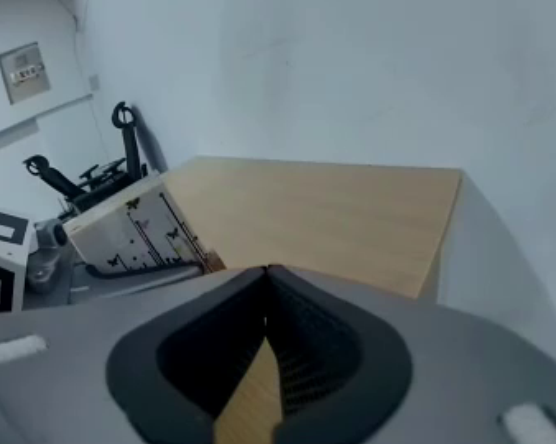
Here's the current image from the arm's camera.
how far is the surface at (83, 63) from the stand at (137, 227) in real life approx. 290.3cm
what depth is the stand at (137, 227) at approx. 17.5cm
What distance is the surface at (489, 155) from the camera at? approx. 30.7cm
I'd like the distance from the camera to the surface at (83, 63). approx. 177.0cm
the depth at the surface at (250, 56)? approx. 50.0cm
Say whether the surface at (198, 206) is located less than 100cm from the camera that shot this. True or false? true
What depth would a depth sensor at the camera report for the surface at (240, 252)? approx. 37.2cm
Is the surface at (321, 247) nearer the camera than the surface at (166, 221) is? True or false? false
